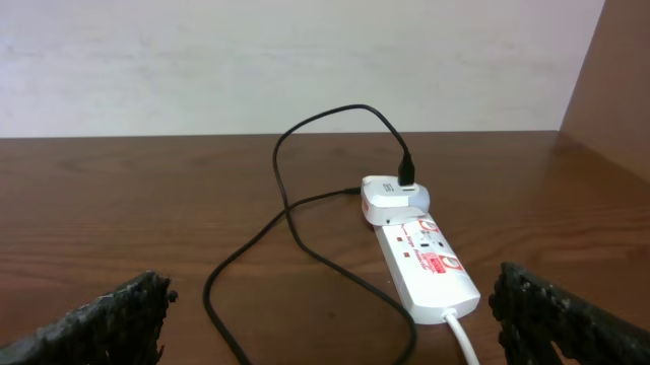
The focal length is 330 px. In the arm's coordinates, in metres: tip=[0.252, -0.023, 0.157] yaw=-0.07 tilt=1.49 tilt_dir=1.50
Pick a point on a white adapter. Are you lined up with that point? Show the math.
White adapter: pixel (390, 196)
Going straight down, the gripper lands: below the picture
Error right in the picture ≈ 0.069 m
Error up in the picture ≈ 0.224 m
Picture right, in the arm's axes = (cos(yaw), sin(yaw)) = (cos(-0.07), sin(-0.07)) = (0.998, -0.070)
Picture up, in the arm's axes = (-sin(yaw), cos(yaw)) = (0.070, 0.998)
Move = error right · picture right + error up · picture up = 0.069 · (0.998, -0.070) + 0.224 · (0.070, 0.998) = (0.085, 0.219) m
New position = tip + move = (0.252, -0.023) + (0.085, 0.219) = (0.337, 0.196) m
Length of the move = √(0.085² + 0.219²) = 0.235 m
Lined up (within 0.02 m)? 0.235 ≥ 0.02, so no
